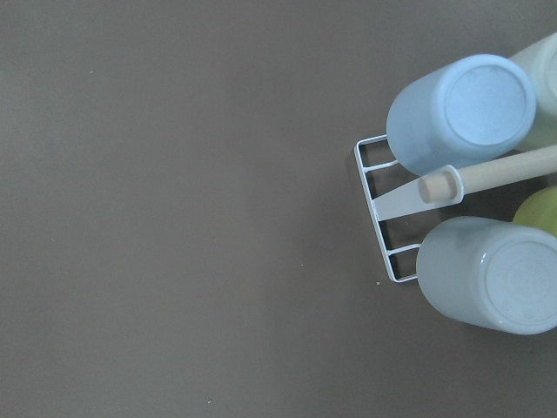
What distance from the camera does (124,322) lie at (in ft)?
1.209

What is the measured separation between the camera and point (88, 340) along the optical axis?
36.7 centimetres

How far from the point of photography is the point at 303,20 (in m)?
0.393

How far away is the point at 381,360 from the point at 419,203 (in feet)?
0.619

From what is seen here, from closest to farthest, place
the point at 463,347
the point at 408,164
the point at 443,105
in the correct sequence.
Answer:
the point at 443,105 → the point at 408,164 → the point at 463,347

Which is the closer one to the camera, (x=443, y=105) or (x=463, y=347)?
(x=443, y=105)

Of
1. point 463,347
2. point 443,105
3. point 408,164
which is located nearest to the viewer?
point 443,105

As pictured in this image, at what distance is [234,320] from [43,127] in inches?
10.17

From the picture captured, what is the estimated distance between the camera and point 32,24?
1.297ft

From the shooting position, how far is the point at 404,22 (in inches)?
15.42

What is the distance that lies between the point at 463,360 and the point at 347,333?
106 mm

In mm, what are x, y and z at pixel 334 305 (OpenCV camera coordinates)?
(51, 86, 368)

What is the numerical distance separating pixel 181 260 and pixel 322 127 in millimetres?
182

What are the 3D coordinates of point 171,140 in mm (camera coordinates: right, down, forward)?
(-101, -66, 383)

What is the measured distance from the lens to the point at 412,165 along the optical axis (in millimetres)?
278

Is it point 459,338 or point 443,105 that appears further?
point 459,338

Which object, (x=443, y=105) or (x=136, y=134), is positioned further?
(x=136, y=134)

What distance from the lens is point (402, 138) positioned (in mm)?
269

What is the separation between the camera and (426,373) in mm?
361

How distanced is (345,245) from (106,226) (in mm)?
222

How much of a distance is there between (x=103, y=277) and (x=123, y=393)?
0.346 ft

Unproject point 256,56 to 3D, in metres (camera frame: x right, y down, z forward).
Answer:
(-0.022, -0.149, 0.390)

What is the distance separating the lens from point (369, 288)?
36.8 centimetres
